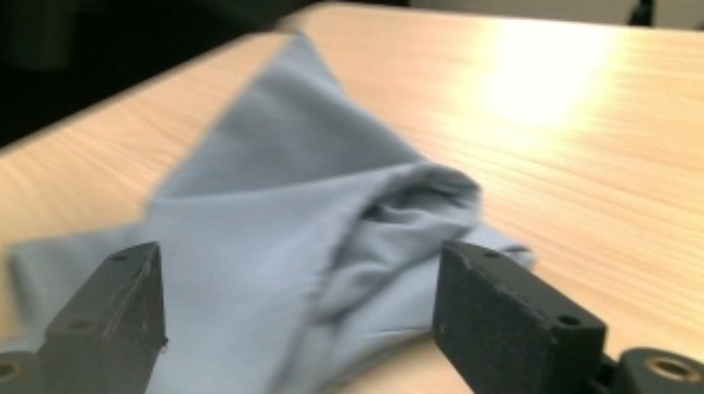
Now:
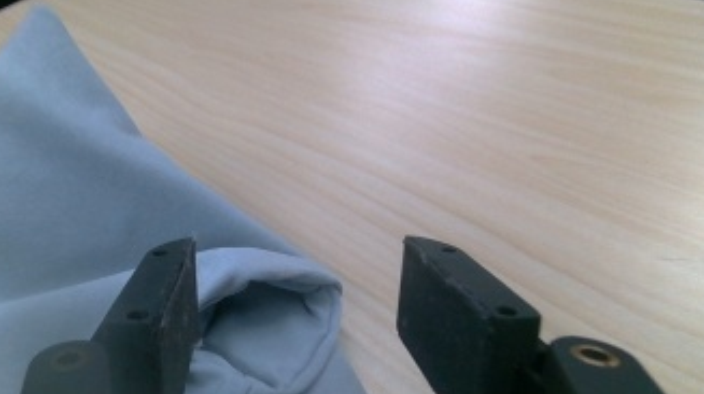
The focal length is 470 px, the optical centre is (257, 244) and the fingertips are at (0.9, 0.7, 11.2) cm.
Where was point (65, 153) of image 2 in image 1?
[315, 107]
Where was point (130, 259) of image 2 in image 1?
[341, 173]
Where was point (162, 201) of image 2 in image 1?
[366, 138]
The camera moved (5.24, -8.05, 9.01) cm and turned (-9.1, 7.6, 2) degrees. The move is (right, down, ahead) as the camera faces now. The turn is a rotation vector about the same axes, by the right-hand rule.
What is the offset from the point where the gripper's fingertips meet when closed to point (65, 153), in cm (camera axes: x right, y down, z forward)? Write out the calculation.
In image 1: (315, 107)
Lens distortion: small
Corrected for the turn = (315, 107) rotated by (9.1, -7.6, -2) degrees = (247, 22)
Parallax in x = 247 - 65 = 182 px
Pixels from centre = 247 - 257 = -10 px
Depth = (focal length * move right - pixels from centre * move ahead) / parallax = (470 * 5.24 - (-10) * 9.01) / 182 = (2462.8 - (-90.1)) / 182 = 2552.9 / 182 = 14.0 cm
Right of the camera = (x - centre x) * depth / focal length = (65 - 257) * 14.0 / 470 = -5.7 cm
Down from the camera = (y - centre y) * depth / focal length = (153 - 244) * 14.0 / 470 = -2.7 cm
Offset = (right, down, depth) - fingertips = (-5.7, -2.7, 14.0) - (0.9, 0.7, 11.2) = (-6.6, -3.4, 2.8) cm
Is that point where the fingertips would close? no
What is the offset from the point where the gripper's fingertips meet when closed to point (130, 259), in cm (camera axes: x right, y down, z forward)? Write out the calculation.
In image 1: (341, 173)
Lens distortion: small
Corrected for the turn = (341, 173) rotated by (9.1, -7.6, -2) degrees = (276, 94)
Parallax in y = 94 - 259 = -165 px
Pixels from centre = 94 - 244 = -150 px
Depth = (focal length * move down - pixels from centre * move ahead) / parallax = (470 * (-8.05) - (-150) * 9.01) / (-165) = (-3783.5 - (-1351.5)) / (-165) = -2432 / (-165) = 14.7 cm
Right of the camera = (x - centre x) * depth / focal length = (130 - 257) * 14.7 / 470 = -4.0 cm
Down from the camera = (y - centre y) * depth / focal length = (259 - 244) * 14.7 / 470 = 0.5 cm
Offset = (right, down, depth) - fingertips = (-4.0, 0.5, 14.7) - (0.9, 0.7, 11.2) = (-4.9, -0.2, 3.5) cm
Is that point where the fingertips would close? no
